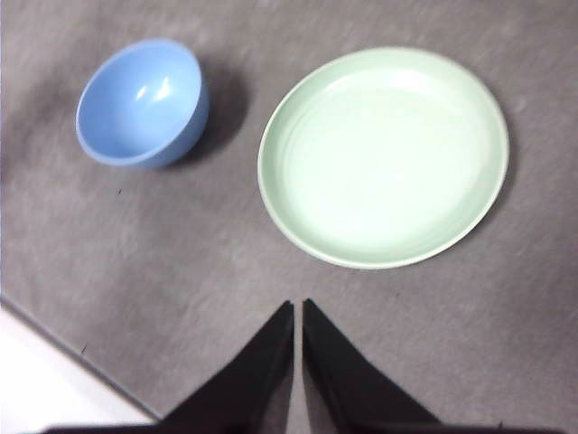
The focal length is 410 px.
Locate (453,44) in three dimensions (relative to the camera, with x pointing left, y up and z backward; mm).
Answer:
(-145, 157, -377)

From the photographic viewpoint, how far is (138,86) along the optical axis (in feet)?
1.407

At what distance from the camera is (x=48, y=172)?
0.465m

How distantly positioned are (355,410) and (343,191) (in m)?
0.292

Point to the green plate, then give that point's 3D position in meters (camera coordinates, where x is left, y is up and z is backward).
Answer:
(383, 156), at (-0.076, 0.051, -0.354)

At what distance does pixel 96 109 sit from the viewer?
0.405 m

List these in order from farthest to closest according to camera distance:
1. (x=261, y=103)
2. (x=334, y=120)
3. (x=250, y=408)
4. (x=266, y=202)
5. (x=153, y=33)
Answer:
(x=153, y=33), (x=261, y=103), (x=334, y=120), (x=266, y=202), (x=250, y=408)

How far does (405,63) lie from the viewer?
0.363 meters

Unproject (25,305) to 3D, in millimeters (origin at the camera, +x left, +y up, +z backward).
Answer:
(273, -90, -412)

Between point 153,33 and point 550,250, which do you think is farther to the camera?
point 153,33

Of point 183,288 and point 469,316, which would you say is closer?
point 469,316

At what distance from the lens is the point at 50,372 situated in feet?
1.241

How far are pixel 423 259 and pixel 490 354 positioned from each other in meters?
0.079

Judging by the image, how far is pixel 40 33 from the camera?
55.6cm

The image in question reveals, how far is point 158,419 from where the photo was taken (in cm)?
33.5

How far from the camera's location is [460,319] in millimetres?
300

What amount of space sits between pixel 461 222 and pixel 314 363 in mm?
248

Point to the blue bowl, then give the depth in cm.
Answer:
[142,103], 43.3 cm

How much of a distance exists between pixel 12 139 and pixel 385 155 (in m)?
0.451
